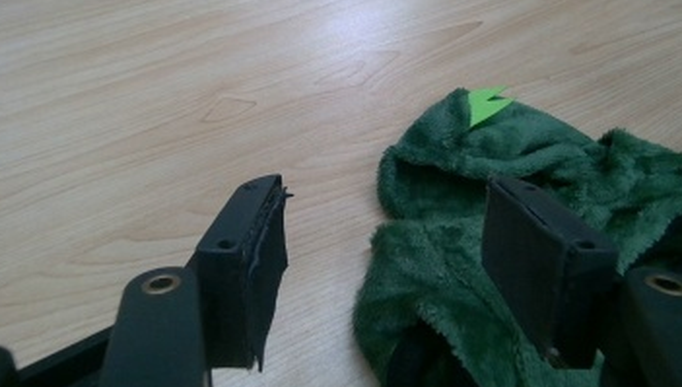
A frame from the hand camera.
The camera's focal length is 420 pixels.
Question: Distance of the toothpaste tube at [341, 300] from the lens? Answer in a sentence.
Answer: I don't see a toothpaste tube.

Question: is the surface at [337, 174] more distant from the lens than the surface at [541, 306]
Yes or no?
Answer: Yes

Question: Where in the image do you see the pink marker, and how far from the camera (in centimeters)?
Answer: I don't see the pink marker anywhere in the frame.

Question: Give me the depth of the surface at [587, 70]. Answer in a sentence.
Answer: Measured from the camera, the surface at [587, 70] is 27 centimetres away.

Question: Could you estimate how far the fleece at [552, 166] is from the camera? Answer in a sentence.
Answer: The distance between the lens and the fleece at [552, 166] is 20 centimetres.

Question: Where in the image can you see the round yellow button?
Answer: The camera can't see the round yellow button from here.

